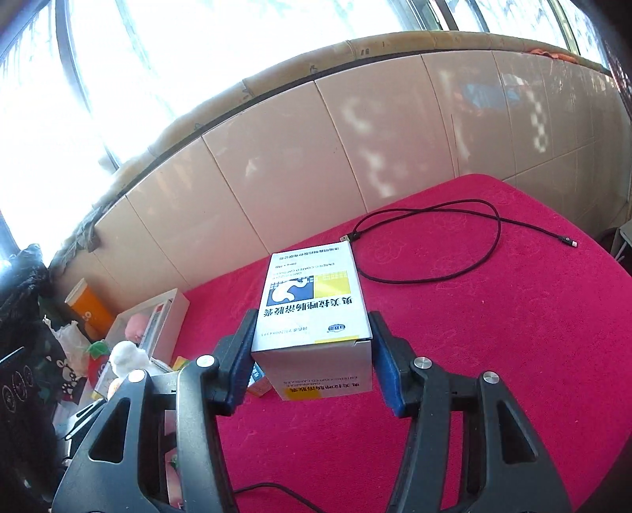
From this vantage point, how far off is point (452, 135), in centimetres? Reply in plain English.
The distance between the lens and point (452, 135) is 35.5 cm.

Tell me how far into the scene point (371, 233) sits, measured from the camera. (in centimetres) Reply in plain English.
Looking through the camera, point (371, 233) is about 37.2 cm away.

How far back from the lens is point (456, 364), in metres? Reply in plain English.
The range from the camera to point (456, 364) is 0.169 m.

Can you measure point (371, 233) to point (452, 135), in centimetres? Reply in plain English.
Measured in 3D, the distance from point (371, 233) to point (452, 135) is 25.3 cm.

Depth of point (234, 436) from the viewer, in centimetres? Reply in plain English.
Point (234, 436) appears at a camera distance of 19.5 cm.

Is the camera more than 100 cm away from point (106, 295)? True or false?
False.

